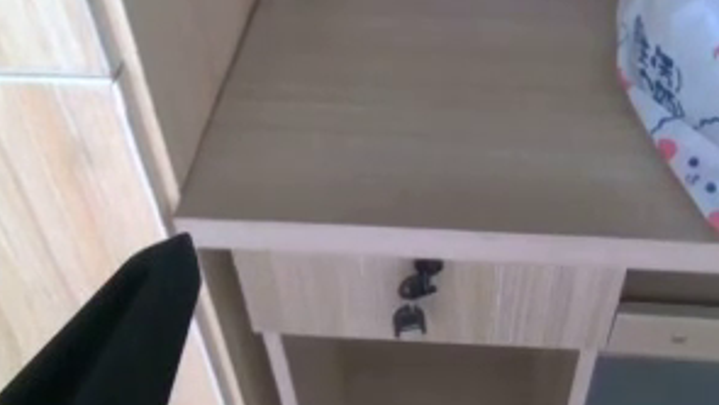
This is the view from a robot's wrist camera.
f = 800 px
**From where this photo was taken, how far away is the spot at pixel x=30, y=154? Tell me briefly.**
Depth: 0.493 metres.

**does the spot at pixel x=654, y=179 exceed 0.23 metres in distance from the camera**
Yes

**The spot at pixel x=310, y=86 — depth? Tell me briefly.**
Somewhere near 0.610 metres.

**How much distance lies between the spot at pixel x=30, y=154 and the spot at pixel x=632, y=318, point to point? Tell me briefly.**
It's about 0.408 metres.

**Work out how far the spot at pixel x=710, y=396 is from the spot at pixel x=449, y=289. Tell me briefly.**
It comes to 0.703 metres.

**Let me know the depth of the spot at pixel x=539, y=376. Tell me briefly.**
0.872 metres or so.

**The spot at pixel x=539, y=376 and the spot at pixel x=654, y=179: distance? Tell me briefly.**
It comes to 0.408 metres.

